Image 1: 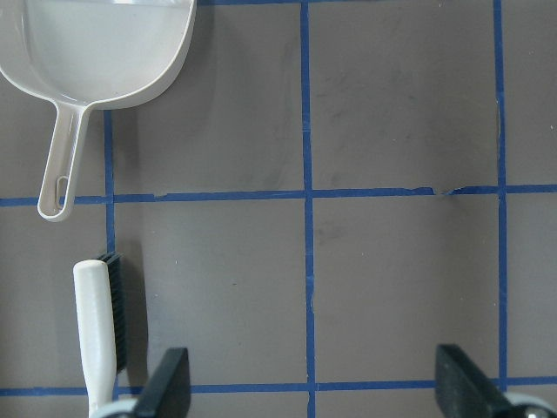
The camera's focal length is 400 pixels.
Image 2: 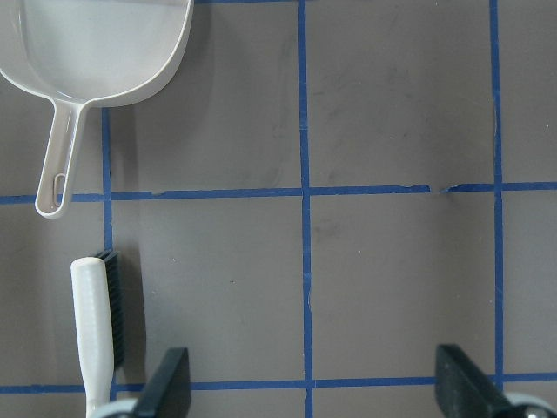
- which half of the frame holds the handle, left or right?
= left
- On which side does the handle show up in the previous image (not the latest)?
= left
